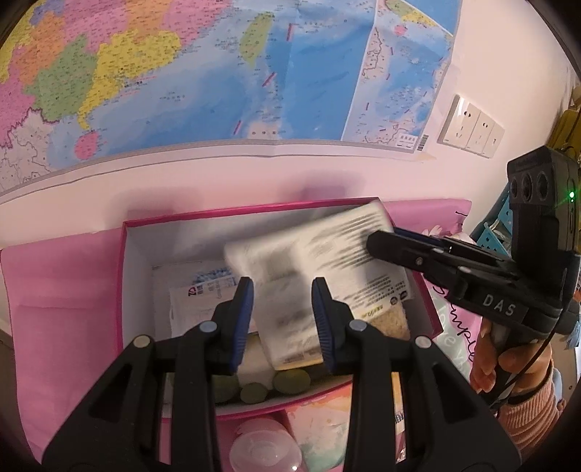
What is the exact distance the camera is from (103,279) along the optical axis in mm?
226

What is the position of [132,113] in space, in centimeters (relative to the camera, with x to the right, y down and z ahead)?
(-13.2, -10.1, 14.5)

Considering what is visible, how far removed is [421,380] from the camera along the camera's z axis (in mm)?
47

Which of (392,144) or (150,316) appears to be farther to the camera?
(392,144)

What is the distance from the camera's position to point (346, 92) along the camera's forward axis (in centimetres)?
18.7

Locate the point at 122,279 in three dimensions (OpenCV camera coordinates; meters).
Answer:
(-0.135, 0.044, 0.151)

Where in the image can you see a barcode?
(320, 261)

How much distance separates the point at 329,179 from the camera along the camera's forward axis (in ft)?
0.906

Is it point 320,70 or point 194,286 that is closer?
point 320,70

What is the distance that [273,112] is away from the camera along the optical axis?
0.188 m

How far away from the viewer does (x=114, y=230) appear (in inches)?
8.83

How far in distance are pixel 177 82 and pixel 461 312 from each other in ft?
1.592

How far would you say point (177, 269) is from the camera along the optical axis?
0.251m

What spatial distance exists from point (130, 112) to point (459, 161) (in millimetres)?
498

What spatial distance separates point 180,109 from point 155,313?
21.6cm

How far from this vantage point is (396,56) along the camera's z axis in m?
0.158

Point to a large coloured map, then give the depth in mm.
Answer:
(218,72), 146 mm

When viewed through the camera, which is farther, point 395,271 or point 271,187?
point 271,187

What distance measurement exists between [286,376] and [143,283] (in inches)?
6.81

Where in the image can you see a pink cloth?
(62,290)
